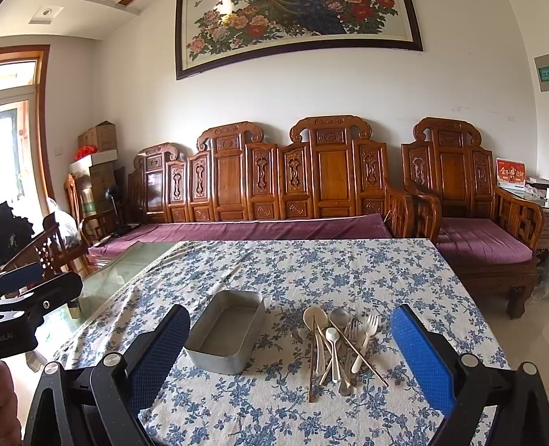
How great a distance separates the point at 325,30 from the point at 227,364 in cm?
183.6

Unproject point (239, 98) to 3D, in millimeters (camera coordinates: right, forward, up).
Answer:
(-259, 1608, 886)

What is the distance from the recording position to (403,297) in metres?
0.543

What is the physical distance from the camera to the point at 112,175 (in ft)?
6.241

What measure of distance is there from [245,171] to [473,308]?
1.516 m

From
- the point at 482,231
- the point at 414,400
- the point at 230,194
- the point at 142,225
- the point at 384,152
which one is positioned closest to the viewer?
the point at 414,400

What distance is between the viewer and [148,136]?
1877 millimetres

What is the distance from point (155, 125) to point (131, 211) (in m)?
0.779

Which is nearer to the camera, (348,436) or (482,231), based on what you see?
(348,436)

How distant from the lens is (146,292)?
2.302 ft

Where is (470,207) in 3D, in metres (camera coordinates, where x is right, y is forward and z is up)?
(1.263, 1.247, 0.125)

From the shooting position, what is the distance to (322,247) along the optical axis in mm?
875

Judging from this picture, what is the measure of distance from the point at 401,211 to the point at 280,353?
89.5cm

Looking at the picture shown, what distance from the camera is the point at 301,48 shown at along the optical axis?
1372 millimetres

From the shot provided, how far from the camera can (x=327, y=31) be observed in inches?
50.34

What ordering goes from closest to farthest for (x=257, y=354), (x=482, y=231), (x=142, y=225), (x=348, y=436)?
(x=348, y=436)
(x=257, y=354)
(x=482, y=231)
(x=142, y=225)

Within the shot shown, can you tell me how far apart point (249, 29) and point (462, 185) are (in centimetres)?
181.3

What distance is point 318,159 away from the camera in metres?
1.527

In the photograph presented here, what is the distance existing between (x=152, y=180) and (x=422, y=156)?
2.054 m

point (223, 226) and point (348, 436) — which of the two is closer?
point (348, 436)

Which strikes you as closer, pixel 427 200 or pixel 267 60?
pixel 427 200

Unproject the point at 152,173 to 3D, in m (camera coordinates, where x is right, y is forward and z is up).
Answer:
(-1.036, 1.906, 0.432)

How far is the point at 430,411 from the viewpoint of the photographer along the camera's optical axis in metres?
0.246
